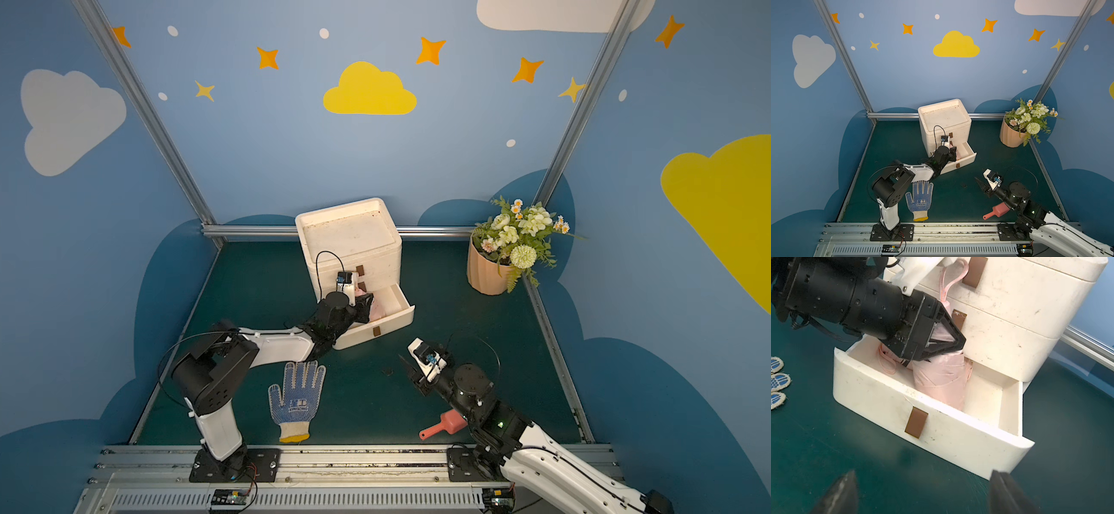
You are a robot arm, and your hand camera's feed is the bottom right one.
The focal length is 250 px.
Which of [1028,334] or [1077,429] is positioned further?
[1077,429]

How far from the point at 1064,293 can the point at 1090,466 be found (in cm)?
26.8

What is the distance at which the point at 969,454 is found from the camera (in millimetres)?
327

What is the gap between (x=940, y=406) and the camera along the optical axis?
302mm

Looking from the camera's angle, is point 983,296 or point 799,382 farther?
point 799,382

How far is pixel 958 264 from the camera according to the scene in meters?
0.302

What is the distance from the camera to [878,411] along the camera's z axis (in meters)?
0.332

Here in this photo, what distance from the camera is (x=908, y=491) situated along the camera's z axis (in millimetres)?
306

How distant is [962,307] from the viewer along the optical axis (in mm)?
341

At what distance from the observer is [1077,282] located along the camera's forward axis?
286 mm

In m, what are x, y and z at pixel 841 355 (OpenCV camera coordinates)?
(-0.135, -0.038, 0.313)

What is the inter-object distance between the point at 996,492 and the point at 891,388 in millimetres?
222

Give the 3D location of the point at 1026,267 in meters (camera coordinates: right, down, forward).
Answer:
(0.099, -0.132, 0.291)

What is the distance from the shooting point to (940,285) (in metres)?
0.312

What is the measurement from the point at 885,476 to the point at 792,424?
0.137 meters

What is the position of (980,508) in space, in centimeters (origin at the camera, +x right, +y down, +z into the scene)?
(4.4, 13.6, 32.3)

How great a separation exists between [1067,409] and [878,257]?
0.457 meters

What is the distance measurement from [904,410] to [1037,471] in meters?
0.214

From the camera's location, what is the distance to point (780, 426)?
0.999 ft

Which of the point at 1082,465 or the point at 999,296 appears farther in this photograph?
the point at 1082,465

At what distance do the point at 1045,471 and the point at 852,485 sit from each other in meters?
0.361

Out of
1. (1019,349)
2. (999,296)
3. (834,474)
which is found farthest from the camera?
(1019,349)

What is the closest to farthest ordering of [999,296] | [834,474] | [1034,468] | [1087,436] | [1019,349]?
[834,474], [999,296], [1019,349], [1034,468], [1087,436]
